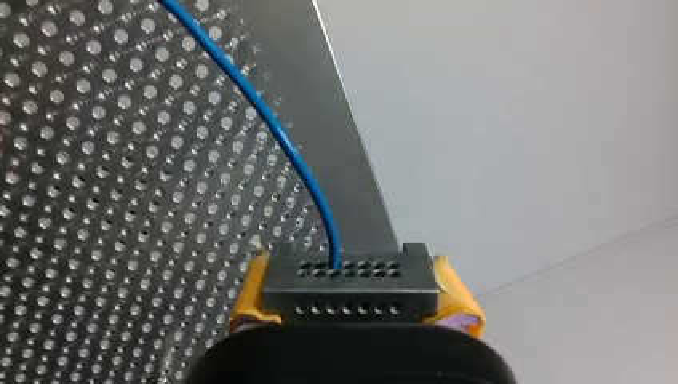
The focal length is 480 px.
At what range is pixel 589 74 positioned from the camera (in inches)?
43.14

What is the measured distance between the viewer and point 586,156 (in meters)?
1.186

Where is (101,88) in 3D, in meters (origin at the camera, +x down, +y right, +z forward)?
(-0.083, -0.170, 0.344)

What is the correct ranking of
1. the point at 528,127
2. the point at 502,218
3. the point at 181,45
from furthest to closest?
1. the point at 502,218
2. the point at 528,127
3. the point at 181,45

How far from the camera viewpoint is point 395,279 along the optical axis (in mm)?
112

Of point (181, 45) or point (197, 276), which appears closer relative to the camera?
point (181, 45)

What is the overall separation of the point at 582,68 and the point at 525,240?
1.448 feet

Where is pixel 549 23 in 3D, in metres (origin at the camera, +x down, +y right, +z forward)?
(-0.386, 0.440, 1.024)

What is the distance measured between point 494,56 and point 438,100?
144 mm

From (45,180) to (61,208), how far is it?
0.081ft

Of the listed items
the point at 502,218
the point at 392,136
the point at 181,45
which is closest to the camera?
the point at 181,45

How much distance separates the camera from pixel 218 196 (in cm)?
39.1

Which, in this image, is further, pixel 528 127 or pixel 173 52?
pixel 528 127

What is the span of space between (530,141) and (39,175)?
1035 mm

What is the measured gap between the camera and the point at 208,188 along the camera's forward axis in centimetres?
38.5

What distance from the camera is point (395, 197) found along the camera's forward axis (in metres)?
1.048

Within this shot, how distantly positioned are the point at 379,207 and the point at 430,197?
0.744 m

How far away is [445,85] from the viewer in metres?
0.941

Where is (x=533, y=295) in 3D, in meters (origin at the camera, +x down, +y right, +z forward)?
(0.230, 0.493, 1.239)

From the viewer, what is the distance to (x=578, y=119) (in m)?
1.139

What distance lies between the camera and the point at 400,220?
3.613 ft

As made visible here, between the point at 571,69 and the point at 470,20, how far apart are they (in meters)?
0.336
